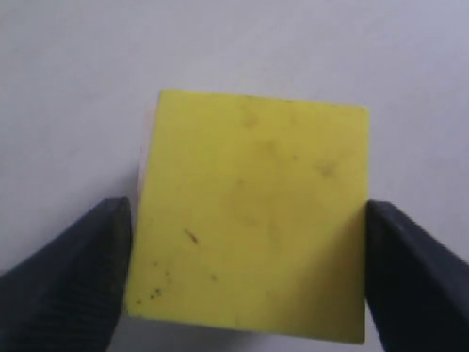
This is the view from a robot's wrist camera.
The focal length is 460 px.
**Question:** Compute the lateral displacement of the yellow cube at (250, 243) from the center of the fingertips.
**Answer:** It's 1 millimetre to the left.

